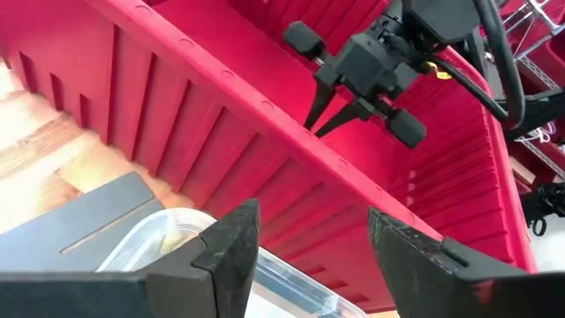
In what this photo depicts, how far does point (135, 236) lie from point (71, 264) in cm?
16.1

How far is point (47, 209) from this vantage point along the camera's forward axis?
0.273 m

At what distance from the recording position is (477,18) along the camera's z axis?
217mm

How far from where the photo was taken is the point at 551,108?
0.553 meters

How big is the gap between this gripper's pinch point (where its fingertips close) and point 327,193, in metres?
0.111

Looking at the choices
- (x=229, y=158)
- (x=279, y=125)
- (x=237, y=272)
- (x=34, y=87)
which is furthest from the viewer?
(x=34, y=87)

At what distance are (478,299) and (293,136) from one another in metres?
0.148

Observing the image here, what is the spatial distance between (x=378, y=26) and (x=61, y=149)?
352 millimetres

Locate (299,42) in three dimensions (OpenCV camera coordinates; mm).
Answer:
(16, -132, 317)

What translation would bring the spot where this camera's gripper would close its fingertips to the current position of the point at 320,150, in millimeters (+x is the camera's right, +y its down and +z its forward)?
(14, -27, 86)

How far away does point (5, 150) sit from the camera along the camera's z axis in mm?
280

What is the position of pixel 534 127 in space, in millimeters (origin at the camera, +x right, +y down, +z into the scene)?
(515, -71, 584)

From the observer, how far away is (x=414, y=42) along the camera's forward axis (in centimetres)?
26.3

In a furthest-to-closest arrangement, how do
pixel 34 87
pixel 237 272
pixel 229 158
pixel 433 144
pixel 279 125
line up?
pixel 433 144
pixel 34 87
pixel 229 158
pixel 279 125
pixel 237 272

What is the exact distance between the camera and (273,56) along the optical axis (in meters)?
0.554

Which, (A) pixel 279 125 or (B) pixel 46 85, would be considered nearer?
(A) pixel 279 125

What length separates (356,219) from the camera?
221mm

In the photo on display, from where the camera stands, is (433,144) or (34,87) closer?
(34,87)

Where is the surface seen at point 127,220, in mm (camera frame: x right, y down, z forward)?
(-167, 62, 302)

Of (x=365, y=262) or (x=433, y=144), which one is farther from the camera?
(x=433, y=144)

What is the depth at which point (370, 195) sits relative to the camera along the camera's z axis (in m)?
0.199

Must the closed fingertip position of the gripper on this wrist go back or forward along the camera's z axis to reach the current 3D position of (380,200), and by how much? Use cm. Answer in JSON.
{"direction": "forward", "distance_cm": 9.2}

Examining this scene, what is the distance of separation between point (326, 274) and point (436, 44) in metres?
0.238

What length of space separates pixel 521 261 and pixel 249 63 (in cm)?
45.7

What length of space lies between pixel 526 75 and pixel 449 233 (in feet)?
6.676

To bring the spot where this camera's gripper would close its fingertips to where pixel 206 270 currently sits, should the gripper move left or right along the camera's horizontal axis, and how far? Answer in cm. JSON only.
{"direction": "left", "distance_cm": 2.6}

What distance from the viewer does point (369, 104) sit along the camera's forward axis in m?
0.306
